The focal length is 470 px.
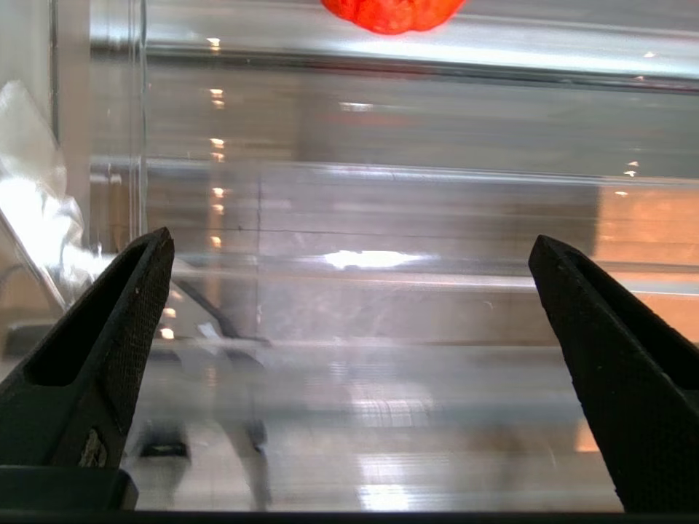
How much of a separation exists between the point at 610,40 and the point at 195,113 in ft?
0.86

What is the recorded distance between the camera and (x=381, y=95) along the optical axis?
0.987ft

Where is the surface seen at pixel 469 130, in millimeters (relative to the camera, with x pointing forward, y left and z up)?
(312, -77, 86)

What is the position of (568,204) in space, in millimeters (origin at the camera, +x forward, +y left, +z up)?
(329, -148, 39)

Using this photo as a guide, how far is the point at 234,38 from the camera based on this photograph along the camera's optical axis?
0.28m

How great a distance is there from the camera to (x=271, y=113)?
0.956 feet

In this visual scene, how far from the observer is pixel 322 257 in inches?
12.21

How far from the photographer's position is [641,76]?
1.057ft

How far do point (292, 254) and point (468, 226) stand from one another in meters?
0.12

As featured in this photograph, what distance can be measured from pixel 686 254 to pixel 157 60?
38.0 cm

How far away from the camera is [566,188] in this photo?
0.33 m

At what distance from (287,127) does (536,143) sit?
0.17 metres

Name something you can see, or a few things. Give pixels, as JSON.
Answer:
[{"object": "clear drawer wall", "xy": [358, 204]}, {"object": "orange-red fruit", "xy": [390, 14]}]

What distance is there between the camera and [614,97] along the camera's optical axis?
1.066 feet

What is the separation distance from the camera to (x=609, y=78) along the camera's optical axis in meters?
0.32
